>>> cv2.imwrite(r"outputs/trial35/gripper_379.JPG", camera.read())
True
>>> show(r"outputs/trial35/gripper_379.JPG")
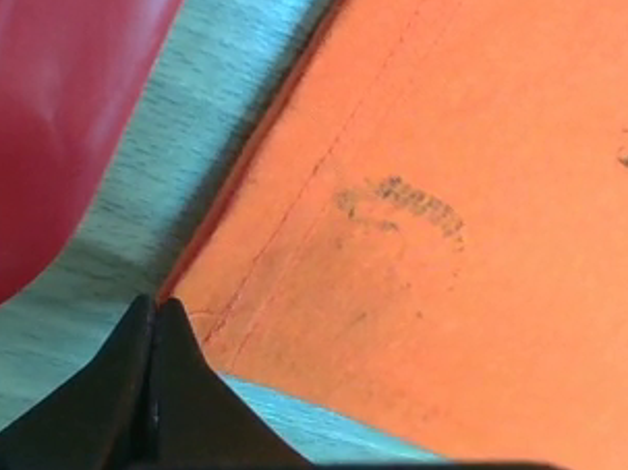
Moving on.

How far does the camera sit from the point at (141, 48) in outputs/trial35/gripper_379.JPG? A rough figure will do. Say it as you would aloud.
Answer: Sixty-three millimetres.
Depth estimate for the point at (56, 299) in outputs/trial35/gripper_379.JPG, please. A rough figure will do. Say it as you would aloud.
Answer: One hundred fifty millimetres.
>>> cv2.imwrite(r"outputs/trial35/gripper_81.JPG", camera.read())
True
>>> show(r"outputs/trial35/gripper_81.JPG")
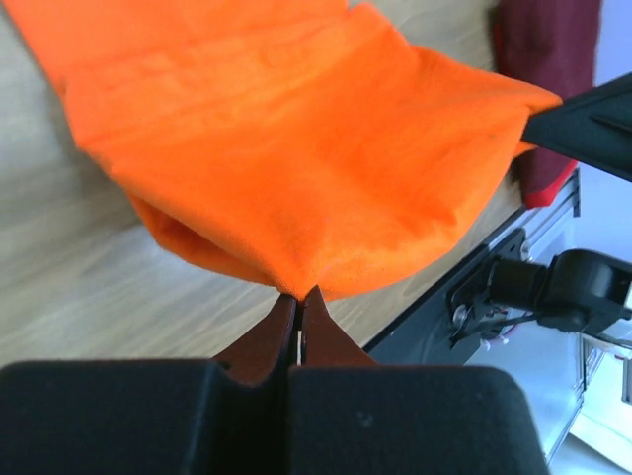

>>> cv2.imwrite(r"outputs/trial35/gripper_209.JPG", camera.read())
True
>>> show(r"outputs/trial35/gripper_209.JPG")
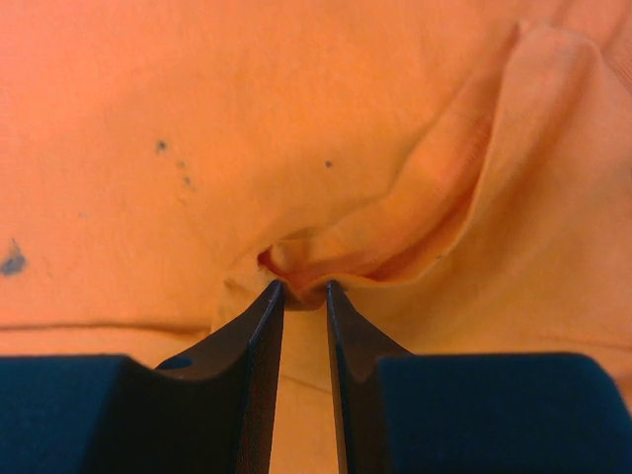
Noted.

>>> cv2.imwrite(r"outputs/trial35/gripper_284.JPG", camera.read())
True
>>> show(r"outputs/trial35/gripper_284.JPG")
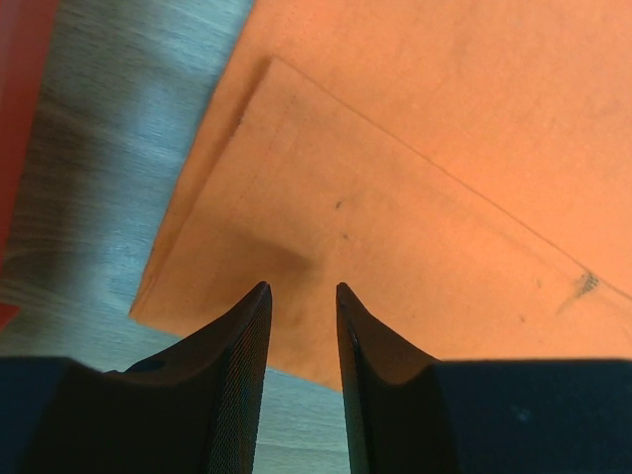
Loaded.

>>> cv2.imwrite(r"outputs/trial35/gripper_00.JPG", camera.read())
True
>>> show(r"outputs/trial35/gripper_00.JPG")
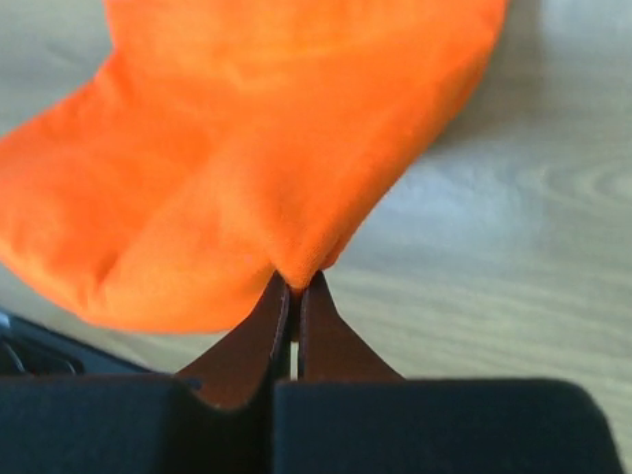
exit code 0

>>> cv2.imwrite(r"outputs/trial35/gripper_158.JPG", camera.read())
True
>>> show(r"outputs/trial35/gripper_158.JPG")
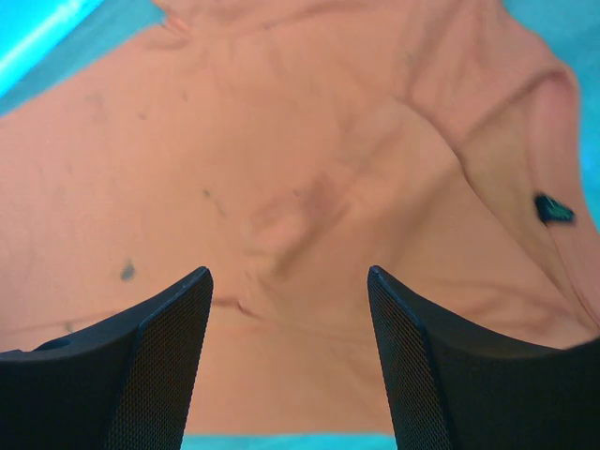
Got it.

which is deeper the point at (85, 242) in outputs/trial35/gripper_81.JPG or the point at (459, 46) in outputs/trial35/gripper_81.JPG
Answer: The point at (459, 46) in outputs/trial35/gripper_81.JPG.
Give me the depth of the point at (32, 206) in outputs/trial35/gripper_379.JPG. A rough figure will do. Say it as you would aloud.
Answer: Sixty-five millimetres.
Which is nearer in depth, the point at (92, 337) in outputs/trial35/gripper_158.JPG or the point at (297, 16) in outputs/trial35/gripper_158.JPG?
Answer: The point at (92, 337) in outputs/trial35/gripper_158.JPG.
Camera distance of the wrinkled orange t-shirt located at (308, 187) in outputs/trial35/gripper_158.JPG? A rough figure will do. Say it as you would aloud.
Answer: Two hundred fifty-three millimetres.
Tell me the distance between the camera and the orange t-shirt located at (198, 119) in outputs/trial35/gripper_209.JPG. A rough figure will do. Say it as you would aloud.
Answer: One hundred sixty-six millimetres.
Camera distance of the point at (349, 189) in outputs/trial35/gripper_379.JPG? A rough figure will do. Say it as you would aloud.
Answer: One hundred sixty millimetres.
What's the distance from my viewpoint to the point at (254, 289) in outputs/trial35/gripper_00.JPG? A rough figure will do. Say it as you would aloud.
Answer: One hundred fifty-nine millimetres.
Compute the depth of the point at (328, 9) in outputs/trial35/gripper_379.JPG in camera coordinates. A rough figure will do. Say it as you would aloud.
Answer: One hundred forty-eight millimetres.
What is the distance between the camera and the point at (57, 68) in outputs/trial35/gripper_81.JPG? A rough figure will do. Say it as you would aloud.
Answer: One hundred ninety-one millimetres.
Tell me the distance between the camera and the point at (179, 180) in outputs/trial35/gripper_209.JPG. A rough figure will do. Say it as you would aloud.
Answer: One hundred seventy-three millimetres.
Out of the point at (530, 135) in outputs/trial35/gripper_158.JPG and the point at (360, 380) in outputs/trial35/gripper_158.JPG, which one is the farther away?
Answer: The point at (360, 380) in outputs/trial35/gripper_158.JPG.
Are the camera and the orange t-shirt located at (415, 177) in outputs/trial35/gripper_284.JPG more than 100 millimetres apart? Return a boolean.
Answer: True
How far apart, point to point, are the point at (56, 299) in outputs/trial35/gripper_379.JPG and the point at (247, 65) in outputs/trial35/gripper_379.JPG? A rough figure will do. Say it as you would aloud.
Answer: Fifty-seven millimetres.
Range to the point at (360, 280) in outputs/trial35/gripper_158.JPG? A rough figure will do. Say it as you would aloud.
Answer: Two hundred forty-four millimetres.
